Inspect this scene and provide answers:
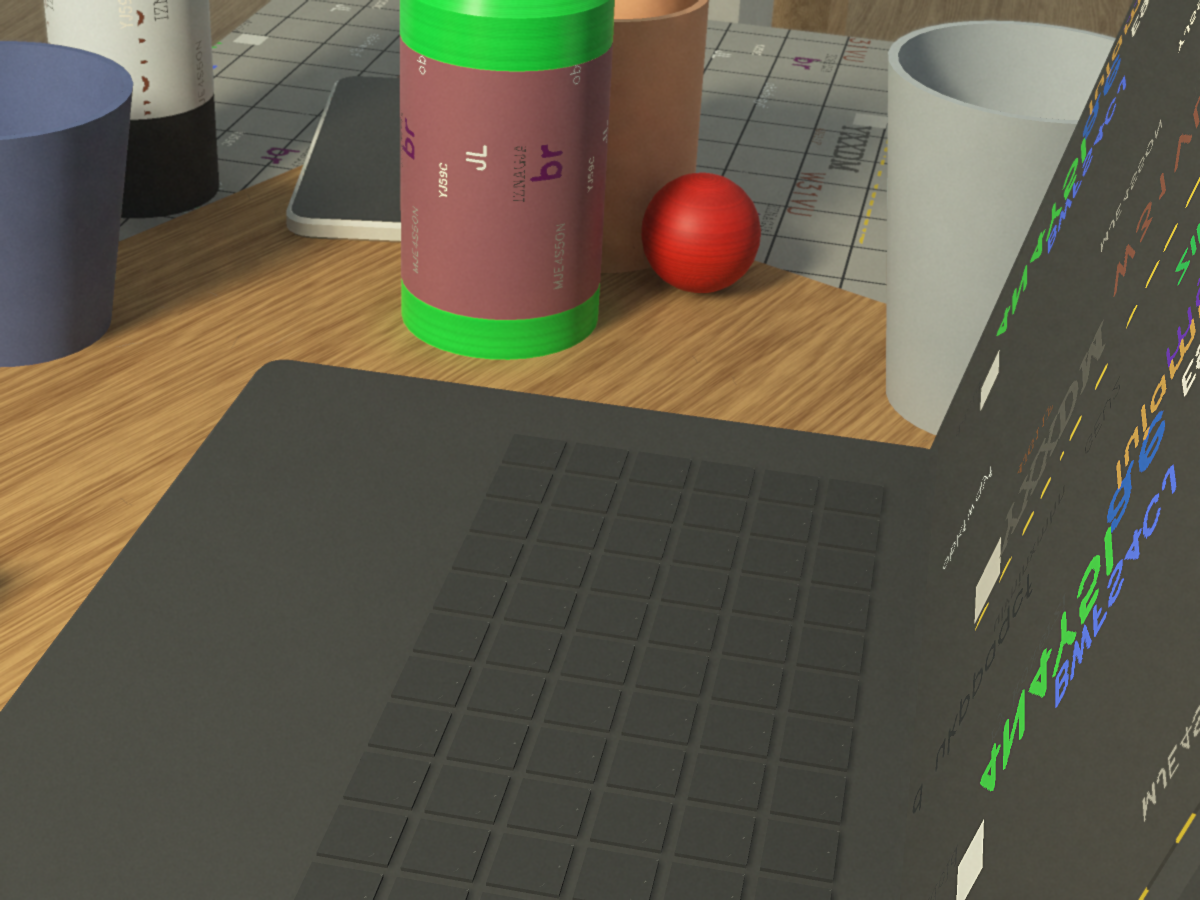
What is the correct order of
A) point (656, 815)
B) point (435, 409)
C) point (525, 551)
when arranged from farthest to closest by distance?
point (435, 409) → point (525, 551) → point (656, 815)

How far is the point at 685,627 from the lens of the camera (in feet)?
1.616

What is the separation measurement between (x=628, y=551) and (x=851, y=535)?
64mm

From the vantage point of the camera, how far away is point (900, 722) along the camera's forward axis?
0.465 meters

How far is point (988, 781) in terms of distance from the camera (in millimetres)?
359

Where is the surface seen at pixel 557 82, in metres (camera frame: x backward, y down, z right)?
(-0.595, -0.115, -0.013)

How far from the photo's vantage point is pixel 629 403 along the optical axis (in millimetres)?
619

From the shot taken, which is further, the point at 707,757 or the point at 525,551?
the point at 525,551

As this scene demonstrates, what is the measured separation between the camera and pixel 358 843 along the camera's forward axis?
418 mm

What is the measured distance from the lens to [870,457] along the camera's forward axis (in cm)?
57.3

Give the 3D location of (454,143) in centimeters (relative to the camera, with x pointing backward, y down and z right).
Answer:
(-60.4, -9.7, -4.6)

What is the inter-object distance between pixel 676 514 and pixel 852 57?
0.453 meters

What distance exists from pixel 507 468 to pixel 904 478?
11.7 centimetres

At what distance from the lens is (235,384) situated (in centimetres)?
61.7

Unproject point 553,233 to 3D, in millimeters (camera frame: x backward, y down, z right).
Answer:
(-622, -71, -15)

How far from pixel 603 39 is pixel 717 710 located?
0.241m

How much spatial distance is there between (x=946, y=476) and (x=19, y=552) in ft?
0.849

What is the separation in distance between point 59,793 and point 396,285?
295 millimetres

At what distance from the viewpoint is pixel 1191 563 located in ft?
0.927

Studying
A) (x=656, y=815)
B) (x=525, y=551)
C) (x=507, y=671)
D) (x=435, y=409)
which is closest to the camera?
(x=656, y=815)

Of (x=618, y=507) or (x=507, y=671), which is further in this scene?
(x=618, y=507)

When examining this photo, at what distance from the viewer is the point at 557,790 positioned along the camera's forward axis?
0.436 meters
